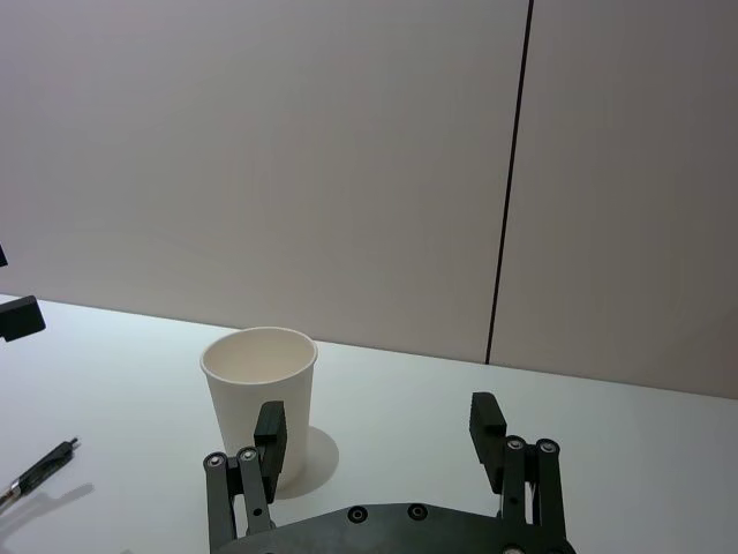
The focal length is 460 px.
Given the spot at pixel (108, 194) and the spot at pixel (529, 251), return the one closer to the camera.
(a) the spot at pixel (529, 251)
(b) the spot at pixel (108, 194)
a
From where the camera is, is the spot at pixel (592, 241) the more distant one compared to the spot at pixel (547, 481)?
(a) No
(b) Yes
b
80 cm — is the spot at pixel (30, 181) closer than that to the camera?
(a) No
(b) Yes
b
